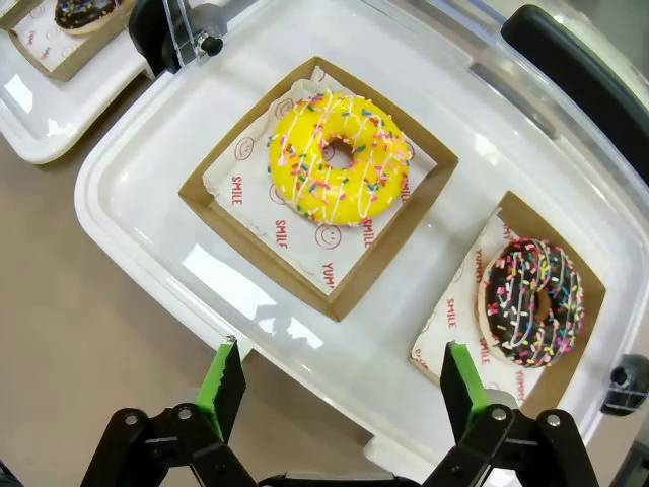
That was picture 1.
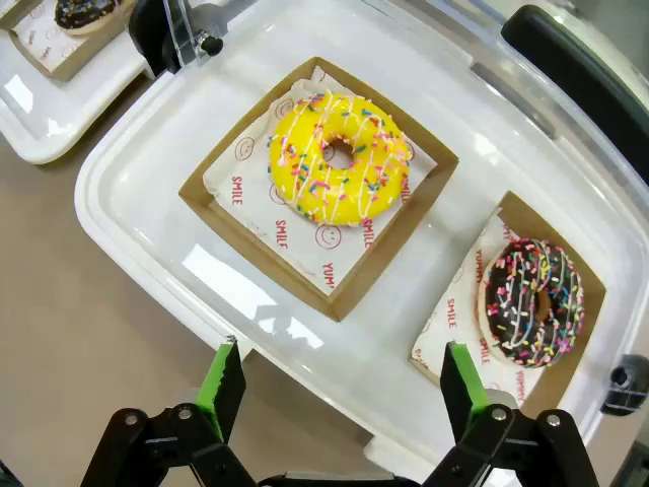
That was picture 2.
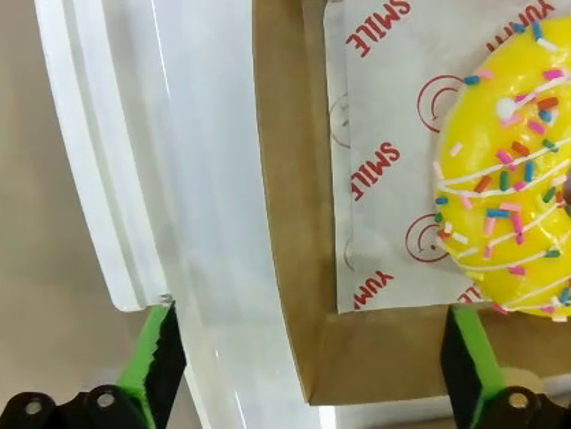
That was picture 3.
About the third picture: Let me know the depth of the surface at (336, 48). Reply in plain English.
The surface at (336, 48) is at a depth of 13.4cm.
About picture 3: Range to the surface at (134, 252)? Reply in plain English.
The surface at (134, 252) sits 14.8cm from the camera.
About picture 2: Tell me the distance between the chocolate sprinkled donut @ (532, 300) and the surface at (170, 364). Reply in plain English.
A string stretched from the chocolate sprinkled donut @ (532, 300) to the surface at (170, 364) would measure 25.4cm.
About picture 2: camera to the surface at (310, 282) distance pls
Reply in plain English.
Measured from the camera, the surface at (310, 282) is 24.3cm away.
